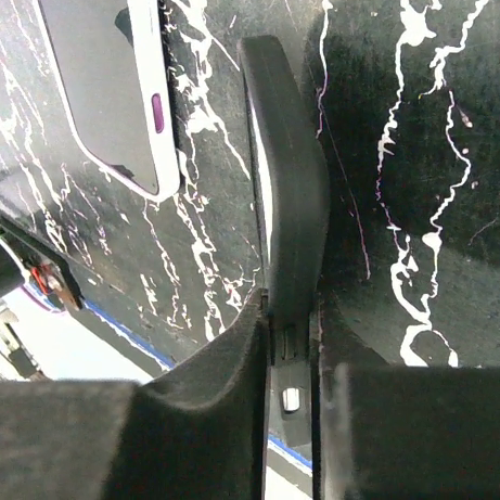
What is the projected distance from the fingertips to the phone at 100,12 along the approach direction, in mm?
108 millimeters or so.
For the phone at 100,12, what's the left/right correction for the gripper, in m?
Looks like 0.078 meters to the left.
